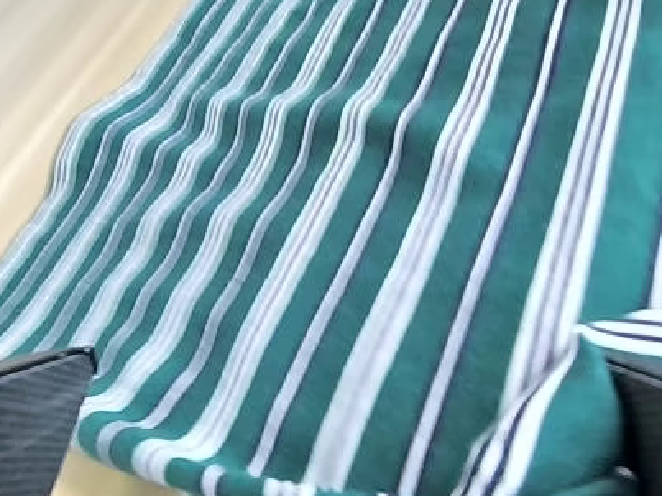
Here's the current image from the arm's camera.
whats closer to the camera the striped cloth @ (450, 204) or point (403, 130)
The striped cloth @ (450, 204).
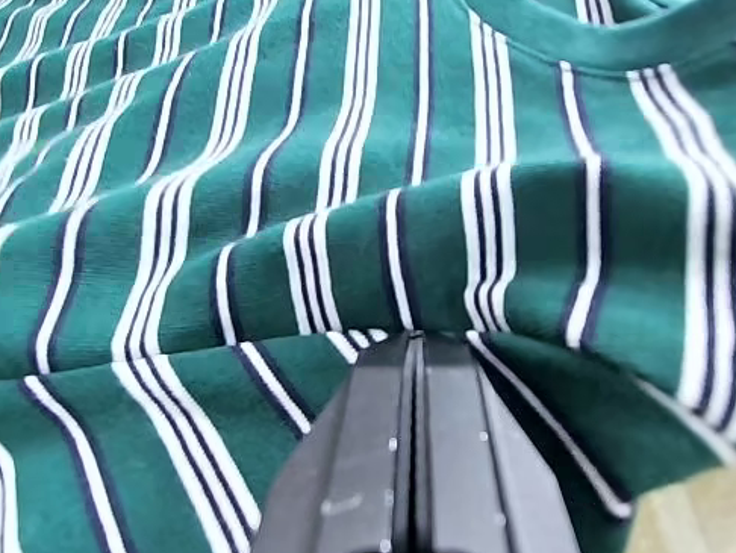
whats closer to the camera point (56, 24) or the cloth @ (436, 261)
The cloth @ (436, 261).
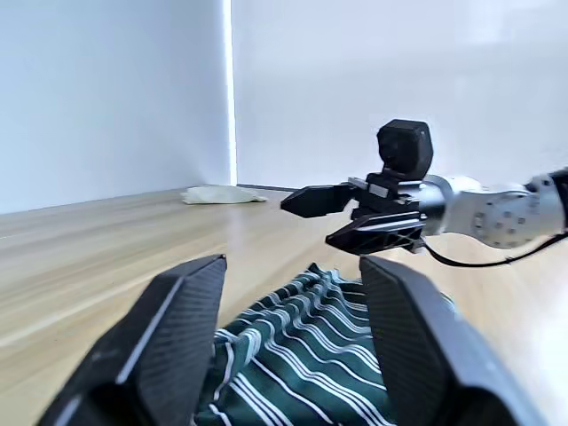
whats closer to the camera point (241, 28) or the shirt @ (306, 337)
The shirt @ (306, 337).
